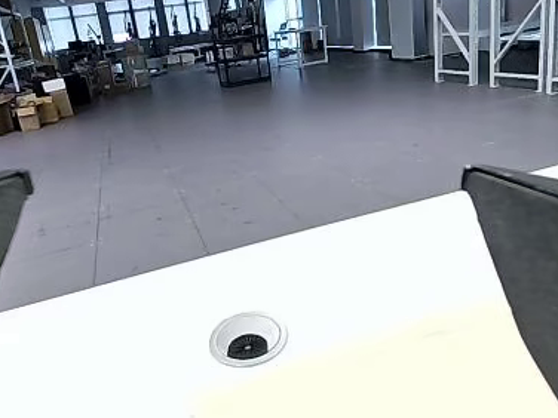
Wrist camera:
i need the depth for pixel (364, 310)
About 37.2 centimetres
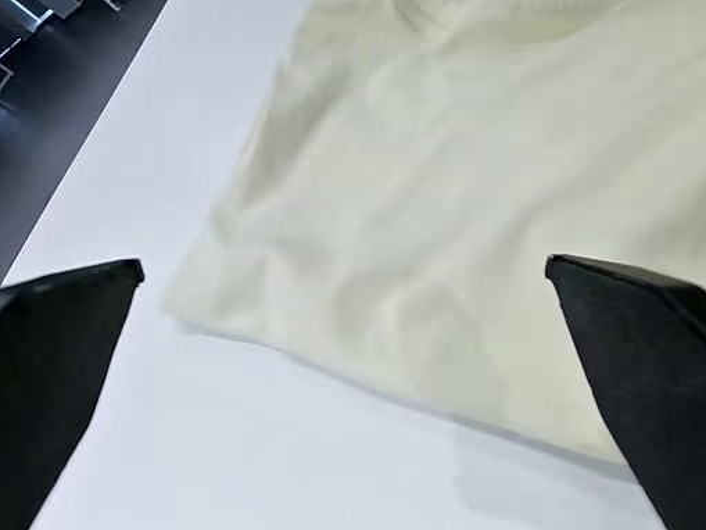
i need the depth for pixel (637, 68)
About 17.1 centimetres
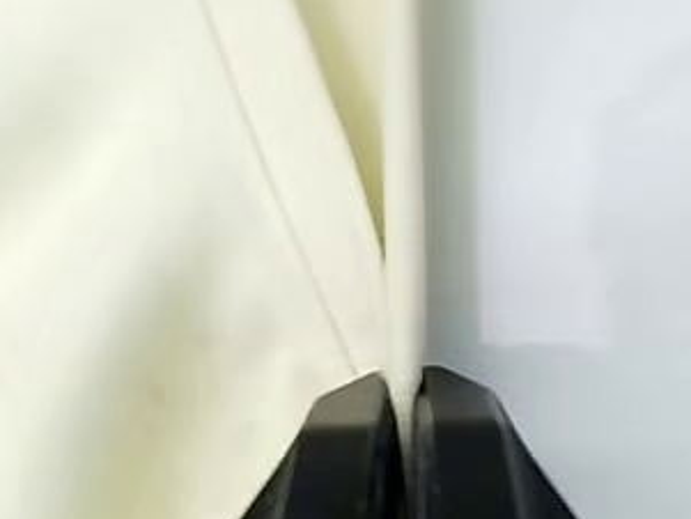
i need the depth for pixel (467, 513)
About 6.2 centimetres
